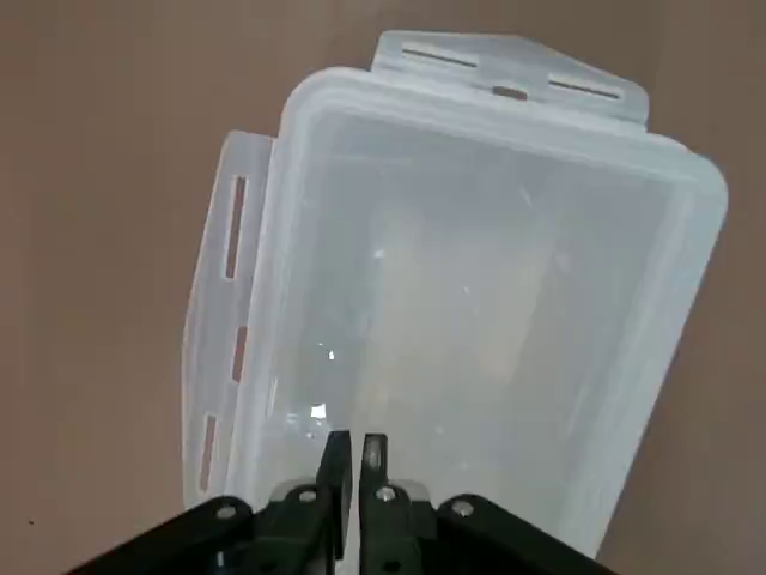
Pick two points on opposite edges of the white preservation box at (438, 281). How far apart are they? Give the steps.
Actual span ≈ 26.0 cm
Endpoints: (201, 252), (688, 313)
Apparent span = sqrt((688 - 201)^2 + (313 - 252)^2) = 491 px
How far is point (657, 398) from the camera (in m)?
0.298
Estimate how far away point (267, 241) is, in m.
0.177
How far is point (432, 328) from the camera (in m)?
0.296
